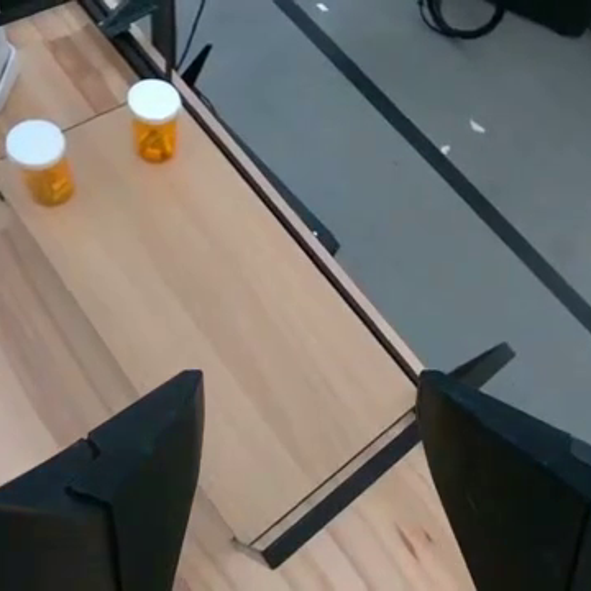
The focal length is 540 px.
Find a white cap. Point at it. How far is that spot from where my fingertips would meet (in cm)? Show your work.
Where the fingertips would meet: at (317, 390), depth ≈ 10.9 cm
White cap: at (35, 142), depth ≈ 42.9 cm
Forward = object depth − fingertip depth = 42.9 − 10.9 = 32.0 cm
Right of the fingertips ≈ -19.6 cm
Down from the fingertips ≈ -14.5 cm
Straight-line distance = √(forward² + right² + down²) = √(32.0² + (-19.6)² + (-14.5)²) = 40.2 cm
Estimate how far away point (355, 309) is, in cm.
51.1
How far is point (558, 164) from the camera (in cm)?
183.3
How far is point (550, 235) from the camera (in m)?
1.71
